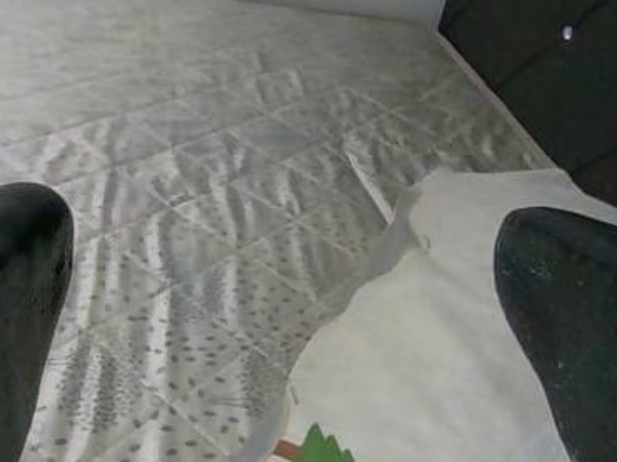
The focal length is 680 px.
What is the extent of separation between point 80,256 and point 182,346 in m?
0.145

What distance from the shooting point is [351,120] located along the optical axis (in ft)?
3.369

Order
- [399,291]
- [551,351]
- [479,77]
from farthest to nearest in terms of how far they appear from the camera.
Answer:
[479,77]
[399,291]
[551,351]

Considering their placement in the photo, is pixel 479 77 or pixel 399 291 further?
pixel 479 77

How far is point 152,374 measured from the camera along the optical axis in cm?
56.5

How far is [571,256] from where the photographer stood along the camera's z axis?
88mm

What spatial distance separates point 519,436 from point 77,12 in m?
1.003

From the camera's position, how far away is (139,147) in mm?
827

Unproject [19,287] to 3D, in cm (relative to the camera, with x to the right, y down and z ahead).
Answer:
(-3.4, 0.7, 7.9)

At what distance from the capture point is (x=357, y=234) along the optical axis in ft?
2.636

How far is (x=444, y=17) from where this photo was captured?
1.411 metres

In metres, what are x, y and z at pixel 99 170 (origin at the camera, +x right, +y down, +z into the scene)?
(-0.241, -0.069, 0.767)

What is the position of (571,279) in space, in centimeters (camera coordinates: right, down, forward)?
(3.2, 0.6, 8.8)

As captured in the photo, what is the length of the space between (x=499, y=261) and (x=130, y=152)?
75.5 centimetres

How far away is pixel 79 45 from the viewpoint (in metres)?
1.011

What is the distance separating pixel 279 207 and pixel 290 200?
2.2 cm

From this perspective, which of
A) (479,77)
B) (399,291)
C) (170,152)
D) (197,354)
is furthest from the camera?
(479,77)

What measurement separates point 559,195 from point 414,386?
12.62 inches

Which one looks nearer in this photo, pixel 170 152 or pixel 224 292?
pixel 224 292

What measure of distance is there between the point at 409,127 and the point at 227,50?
33.0 centimetres

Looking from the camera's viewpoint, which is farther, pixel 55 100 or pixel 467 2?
pixel 467 2

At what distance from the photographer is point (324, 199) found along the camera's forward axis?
0.844m

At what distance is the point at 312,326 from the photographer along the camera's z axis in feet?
2.180
